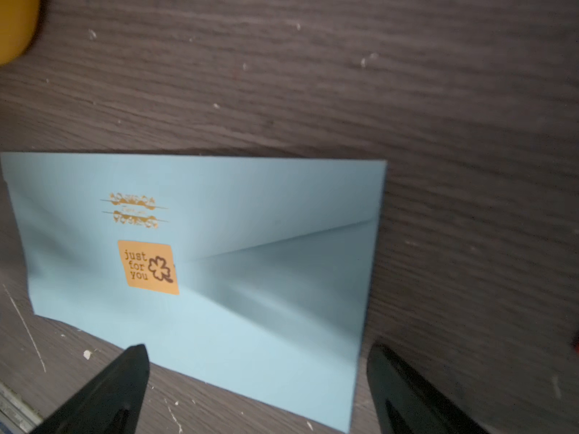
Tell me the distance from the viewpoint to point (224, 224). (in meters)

0.103

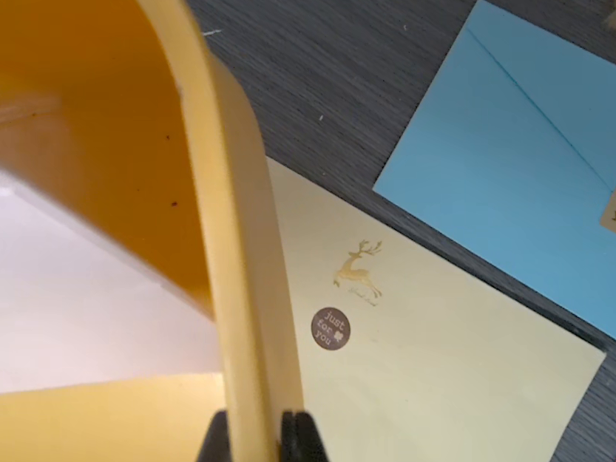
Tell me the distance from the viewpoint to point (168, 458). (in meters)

0.148

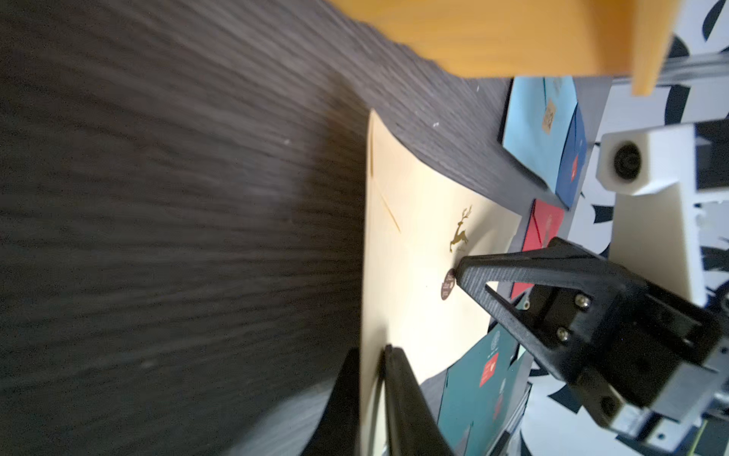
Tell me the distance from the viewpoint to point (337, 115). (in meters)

0.074

